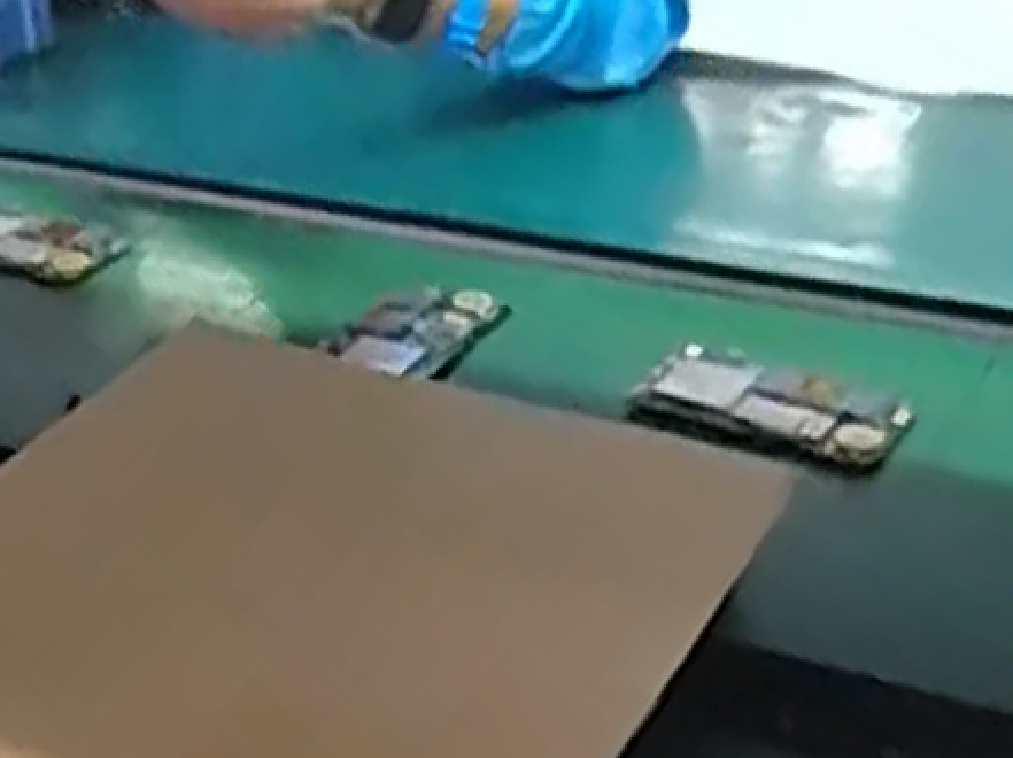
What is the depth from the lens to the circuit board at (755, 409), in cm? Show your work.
Edges: (644, 377), (900, 442)
Real size parallel to the image plane ~ 12.6 cm
Size in pixels = sqrt((900 - 644)**2 + (442 - 377)**2) = 264 px
Focal length ~ 1660 px
Depth = focal length * real size / size in pixels = 1660 * 12.6 / 264 = 79.2 cm
